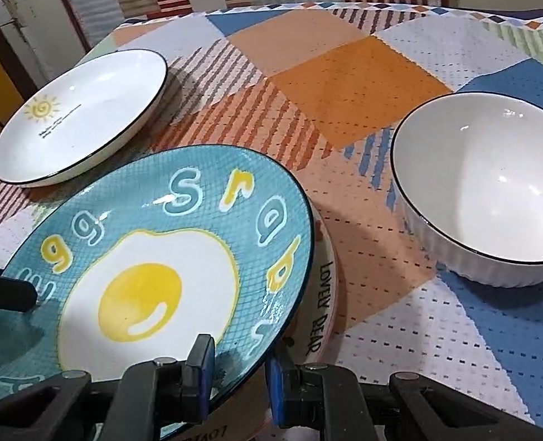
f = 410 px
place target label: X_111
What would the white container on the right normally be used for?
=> Holding food or drink
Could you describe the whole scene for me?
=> Several dishes sit on a colourful patterned cloth with patches of orange, blue and white. A blue plate decorated with a fried egg is tilted in the foreground, with black gripper parts around it. A white dish with a small yellow design is at the upper left, and a plain white bowl is on the right.
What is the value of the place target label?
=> X_111
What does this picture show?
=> It shows a black gripper at a blue plate with a fried egg design, with other white dishes nearby on a patterned cloth.
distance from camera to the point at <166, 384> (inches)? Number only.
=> 4
